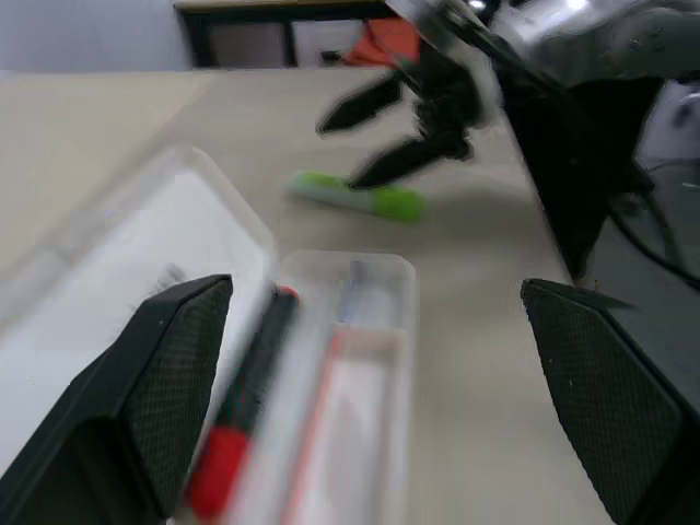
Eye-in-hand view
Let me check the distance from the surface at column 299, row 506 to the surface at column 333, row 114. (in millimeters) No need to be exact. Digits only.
248
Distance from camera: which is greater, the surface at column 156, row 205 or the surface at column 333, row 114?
surface at column 333, row 114
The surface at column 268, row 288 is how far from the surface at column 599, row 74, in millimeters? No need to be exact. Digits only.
254
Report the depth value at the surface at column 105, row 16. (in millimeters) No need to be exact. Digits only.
819
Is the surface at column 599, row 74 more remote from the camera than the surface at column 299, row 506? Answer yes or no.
Yes.
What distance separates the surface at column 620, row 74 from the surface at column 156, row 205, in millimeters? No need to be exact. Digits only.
291
